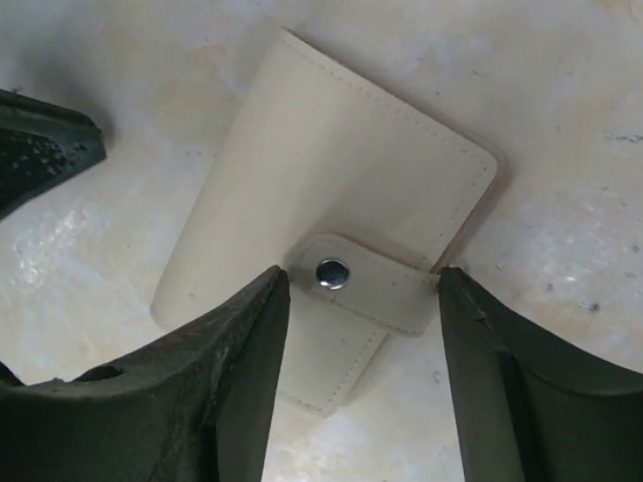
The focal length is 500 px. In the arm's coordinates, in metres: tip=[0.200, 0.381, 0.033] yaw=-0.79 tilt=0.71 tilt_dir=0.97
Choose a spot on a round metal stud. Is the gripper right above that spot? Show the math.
Round metal stud: pixel (330, 270)
Spot straight below the gripper: (370, 267)
Offset right in the image ≈ -0.012 m
Offset up in the image ≈ -0.001 m
Image right, in the arm's axes = (cos(yaw), sin(yaw)) = (cos(-0.79), sin(-0.79)) = (0.704, -0.710)
Image up, in the arm's axes = (-sin(yaw), cos(yaw)) = (0.710, 0.704)
Move = offset right * image right + offset up * image up = -0.012 * (0.704, -0.710) + (-0.001) * (0.710, 0.704) = (-0.009, 0.008) m
Target = tip + move = (0.200, 0.381) + (-0.009, 0.008) = (0.191, 0.389) m
Length of the move = sqrt((-0.009)^2 + 0.008^2) = 0.012 m
Lined up (within 0.02 m)? 0.012 < 0.02, so yes
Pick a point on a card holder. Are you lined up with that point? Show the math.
Card holder: pixel (340, 174)
Spot straight below the gripper: (370, 267)
Offset right in the image ≈ -0.009 m
Offset up in the image ≈ 0.029 m
Image right, in the arm's axes = (cos(yaw), sin(yaw)) = (cos(-0.79), sin(-0.79)) = (0.704, -0.710)
Image up, in the arm's axes = (-sin(yaw), cos(yaw)) = (0.710, 0.704)
Move = offset right * image right + offset up * image up = -0.009 * (0.704, -0.710) + 0.029 * (0.710, 0.704) = (0.014, 0.027) m
Target = tip + move = (0.200, 0.381) + (0.014, 0.027) = (0.214, 0.408) m
Length of the move = sqrt(0.014^2 + 0.027^2) = 0.030 m
Lined up (within 0.02 m)? 0.030 >= 0.02, so no
